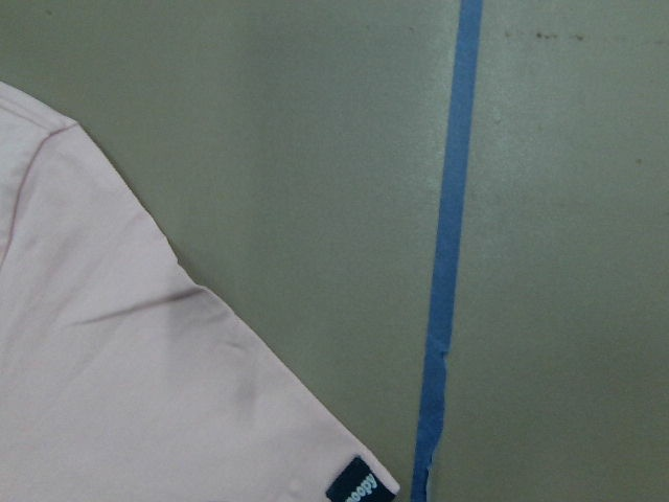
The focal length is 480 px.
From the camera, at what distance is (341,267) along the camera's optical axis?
0.21 m

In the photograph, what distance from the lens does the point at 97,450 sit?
0.675ft

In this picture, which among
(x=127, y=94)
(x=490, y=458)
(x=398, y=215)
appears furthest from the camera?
(x=127, y=94)

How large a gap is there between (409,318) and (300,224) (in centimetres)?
6.4

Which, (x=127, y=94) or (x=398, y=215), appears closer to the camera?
(x=398, y=215)

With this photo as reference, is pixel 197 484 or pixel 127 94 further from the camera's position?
pixel 127 94

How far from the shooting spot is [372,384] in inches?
7.90

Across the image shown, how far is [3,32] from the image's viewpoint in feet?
0.84

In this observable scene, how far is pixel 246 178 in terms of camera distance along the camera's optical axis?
0.740 ft

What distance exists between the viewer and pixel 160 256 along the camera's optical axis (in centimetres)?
22.1

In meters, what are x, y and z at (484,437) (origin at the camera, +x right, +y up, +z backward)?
(0.059, -0.075, -0.192)

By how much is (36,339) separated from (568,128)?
0.26 meters

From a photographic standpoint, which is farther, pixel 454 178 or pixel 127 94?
pixel 127 94

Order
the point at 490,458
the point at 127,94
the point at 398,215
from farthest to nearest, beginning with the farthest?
the point at 127,94 > the point at 398,215 > the point at 490,458

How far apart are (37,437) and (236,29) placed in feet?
0.69

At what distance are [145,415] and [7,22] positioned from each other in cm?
22.1

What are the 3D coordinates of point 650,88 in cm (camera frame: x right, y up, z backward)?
(14.0, 7.1, -21.4)

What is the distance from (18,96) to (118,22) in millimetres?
64

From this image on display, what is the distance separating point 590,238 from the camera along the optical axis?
0.20 m

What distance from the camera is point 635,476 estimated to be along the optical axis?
18.4 cm

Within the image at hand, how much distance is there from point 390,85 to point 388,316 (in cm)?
10.8

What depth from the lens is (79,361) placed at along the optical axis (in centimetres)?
21.5

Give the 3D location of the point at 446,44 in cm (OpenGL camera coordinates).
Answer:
(5.3, 9.7, -22.9)
